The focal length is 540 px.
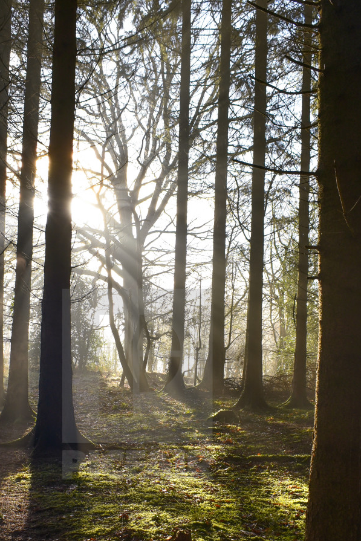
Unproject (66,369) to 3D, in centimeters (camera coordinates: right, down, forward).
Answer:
(-178, 154, 822)

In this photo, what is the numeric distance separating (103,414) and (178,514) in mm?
8255

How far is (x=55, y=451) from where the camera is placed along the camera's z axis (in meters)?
7.78

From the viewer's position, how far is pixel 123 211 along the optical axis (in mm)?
20693

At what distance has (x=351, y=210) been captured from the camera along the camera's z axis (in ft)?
9.78

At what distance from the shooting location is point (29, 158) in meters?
11.6

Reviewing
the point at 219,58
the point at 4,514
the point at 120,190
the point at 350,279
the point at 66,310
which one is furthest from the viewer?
the point at 120,190

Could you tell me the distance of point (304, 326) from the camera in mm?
13834

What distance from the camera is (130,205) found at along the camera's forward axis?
20.7 m

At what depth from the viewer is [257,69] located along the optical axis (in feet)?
43.9

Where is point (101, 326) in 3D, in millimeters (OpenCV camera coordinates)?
(-3898, 2783, 26224)

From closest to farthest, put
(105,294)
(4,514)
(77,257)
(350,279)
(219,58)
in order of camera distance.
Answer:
1. (350,279)
2. (4,514)
3. (219,58)
4. (77,257)
5. (105,294)

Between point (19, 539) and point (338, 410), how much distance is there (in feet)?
11.9

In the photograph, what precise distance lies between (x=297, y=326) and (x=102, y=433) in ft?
18.7

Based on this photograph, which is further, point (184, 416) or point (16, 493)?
point (184, 416)

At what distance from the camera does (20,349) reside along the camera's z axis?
11.2m

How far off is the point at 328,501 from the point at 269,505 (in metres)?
3.34

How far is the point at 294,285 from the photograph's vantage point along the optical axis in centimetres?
1798

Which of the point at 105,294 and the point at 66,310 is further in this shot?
the point at 105,294

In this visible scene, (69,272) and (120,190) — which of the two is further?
(120,190)

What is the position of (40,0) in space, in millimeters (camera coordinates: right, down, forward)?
(-2927, -5504, 11980)

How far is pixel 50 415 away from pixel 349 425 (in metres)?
6.09

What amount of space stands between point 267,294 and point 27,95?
1346 centimetres
